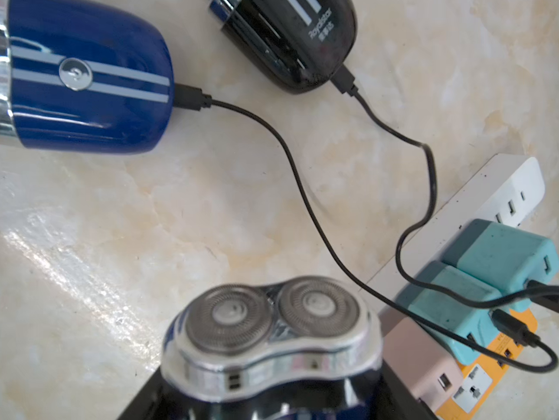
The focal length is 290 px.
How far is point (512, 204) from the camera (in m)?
0.213
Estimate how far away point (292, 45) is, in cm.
13.4
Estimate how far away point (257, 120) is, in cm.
15.9
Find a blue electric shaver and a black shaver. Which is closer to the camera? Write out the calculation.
Blue electric shaver: at (269, 344), depth ≈ 6.6 cm
Black shaver: at (282, 16), depth ≈ 12.9 cm
Depths: 6.6 < 12.9
Closer: blue electric shaver
